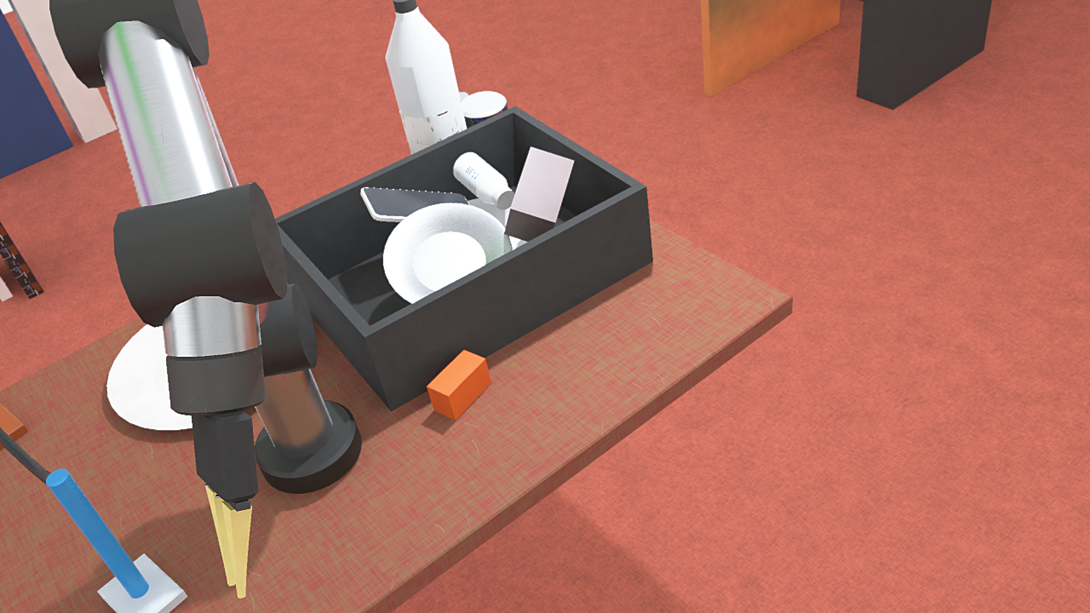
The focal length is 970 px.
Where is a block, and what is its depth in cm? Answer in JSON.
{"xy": [538, 195], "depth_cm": 119.6}
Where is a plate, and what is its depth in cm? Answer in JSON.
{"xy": [441, 248], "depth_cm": 124.4}
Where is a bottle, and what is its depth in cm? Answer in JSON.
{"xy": [483, 180], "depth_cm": 131.4}
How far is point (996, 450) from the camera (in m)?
1.971
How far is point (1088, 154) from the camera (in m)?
2.675
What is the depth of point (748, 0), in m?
3.091
